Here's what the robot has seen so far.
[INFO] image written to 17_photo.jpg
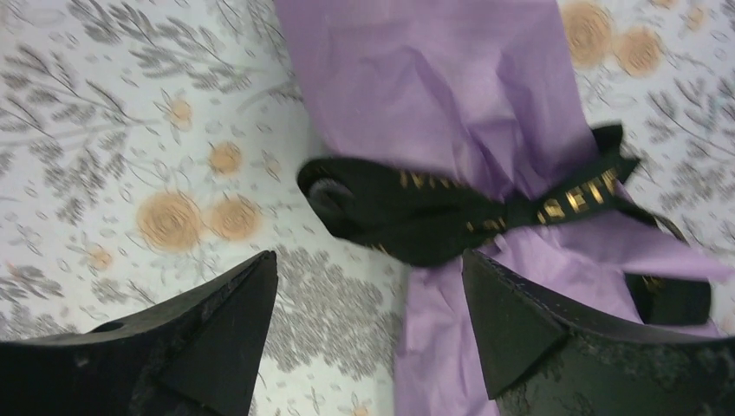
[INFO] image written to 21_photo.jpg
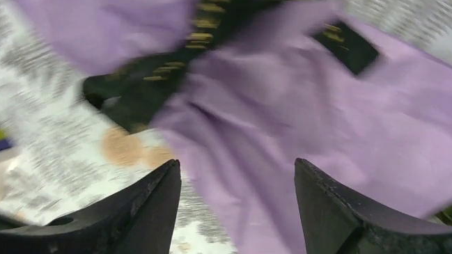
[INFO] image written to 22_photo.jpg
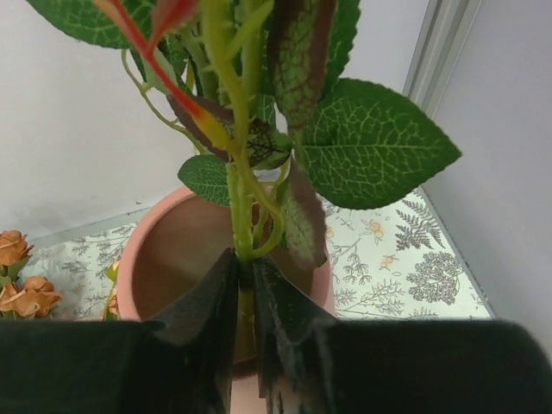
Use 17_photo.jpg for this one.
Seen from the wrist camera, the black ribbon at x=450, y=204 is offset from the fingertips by 39 mm to the right.
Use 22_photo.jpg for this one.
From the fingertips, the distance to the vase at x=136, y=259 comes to 47 mm.
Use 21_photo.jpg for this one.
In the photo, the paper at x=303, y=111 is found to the right of the gripper.
